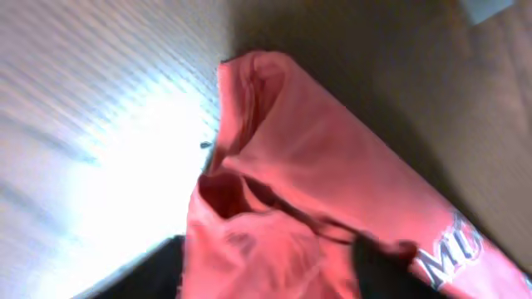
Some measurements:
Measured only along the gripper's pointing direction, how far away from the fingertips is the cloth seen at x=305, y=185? about 0.041 meters
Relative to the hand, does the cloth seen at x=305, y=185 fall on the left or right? right
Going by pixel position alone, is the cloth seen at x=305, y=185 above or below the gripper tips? above
